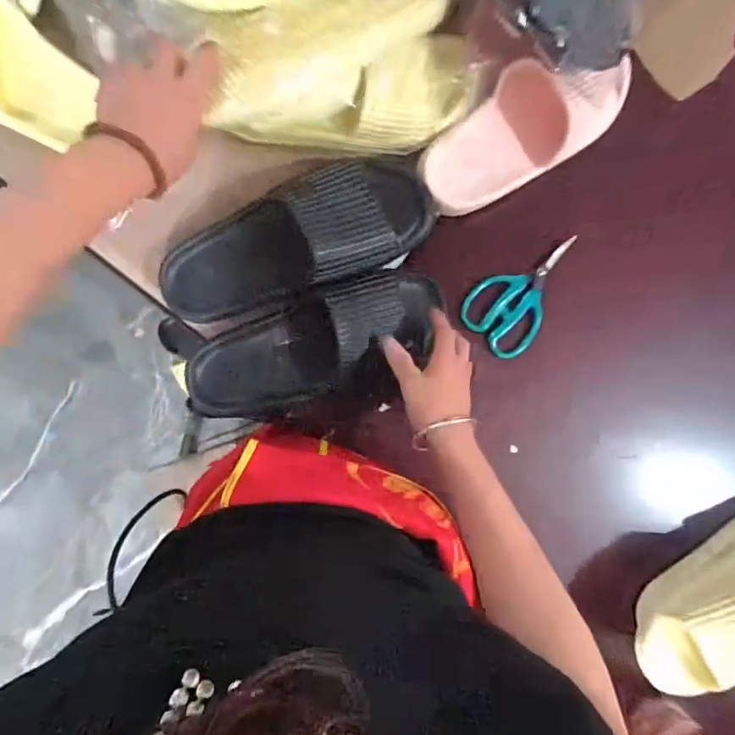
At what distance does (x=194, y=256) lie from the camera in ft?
1.555

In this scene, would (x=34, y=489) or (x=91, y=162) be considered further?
(x=34, y=489)

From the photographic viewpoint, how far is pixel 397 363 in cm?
43.3

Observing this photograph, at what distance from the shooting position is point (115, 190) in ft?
1.098

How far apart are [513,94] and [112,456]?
1.181 meters

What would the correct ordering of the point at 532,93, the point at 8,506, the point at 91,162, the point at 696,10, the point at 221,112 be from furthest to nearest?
the point at 8,506
the point at 696,10
the point at 532,93
the point at 221,112
the point at 91,162

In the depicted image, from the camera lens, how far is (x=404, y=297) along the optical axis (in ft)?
1.595

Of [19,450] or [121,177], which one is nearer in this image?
[121,177]

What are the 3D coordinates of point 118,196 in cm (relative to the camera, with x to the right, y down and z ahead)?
(-17.6, -12.2, 33.7)

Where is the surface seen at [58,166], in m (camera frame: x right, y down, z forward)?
(-0.199, -0.130, 0.307)

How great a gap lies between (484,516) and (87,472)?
1.141 meters

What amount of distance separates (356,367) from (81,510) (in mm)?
1011

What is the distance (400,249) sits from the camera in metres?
0.465

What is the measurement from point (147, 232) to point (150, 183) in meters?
0.149

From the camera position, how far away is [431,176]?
1.556 ft

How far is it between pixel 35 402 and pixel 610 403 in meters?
1.407

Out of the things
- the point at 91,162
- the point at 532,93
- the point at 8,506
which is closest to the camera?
the point at 91,162

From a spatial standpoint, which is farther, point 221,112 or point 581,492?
point 581,492

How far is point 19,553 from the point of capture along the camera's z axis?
1112 millimetres

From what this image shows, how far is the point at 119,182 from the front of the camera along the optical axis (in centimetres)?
33.6

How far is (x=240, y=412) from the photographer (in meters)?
0.490

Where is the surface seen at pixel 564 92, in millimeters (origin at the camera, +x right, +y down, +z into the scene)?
(184, -257, 443)

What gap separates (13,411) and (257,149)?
109.7cm
